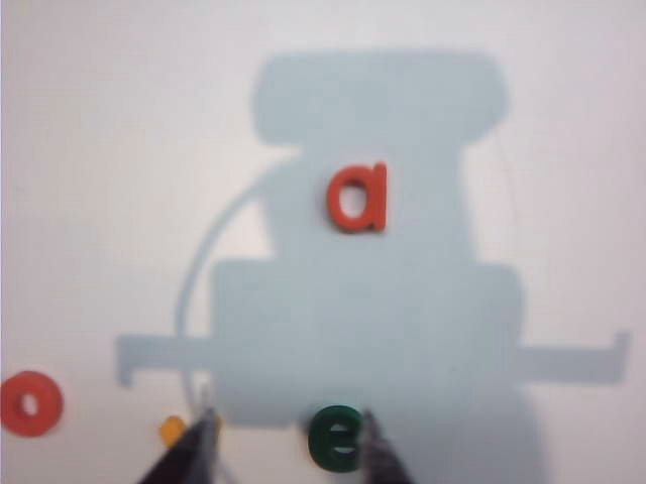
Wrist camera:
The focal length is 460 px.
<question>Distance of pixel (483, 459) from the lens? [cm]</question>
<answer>17.1 cm</answer>
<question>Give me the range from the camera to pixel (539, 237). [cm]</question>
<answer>16.0 cm</answer>
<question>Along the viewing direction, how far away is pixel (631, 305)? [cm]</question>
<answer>16.1 cm</answer>
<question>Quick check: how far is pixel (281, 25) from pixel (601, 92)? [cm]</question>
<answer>10.9 cm</answer>
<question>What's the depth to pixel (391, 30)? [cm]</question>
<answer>15.3 cm</answer>
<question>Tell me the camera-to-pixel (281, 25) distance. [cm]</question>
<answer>15.5 cm</answer>
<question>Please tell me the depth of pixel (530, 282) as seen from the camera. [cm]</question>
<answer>16.2 cm</answer>
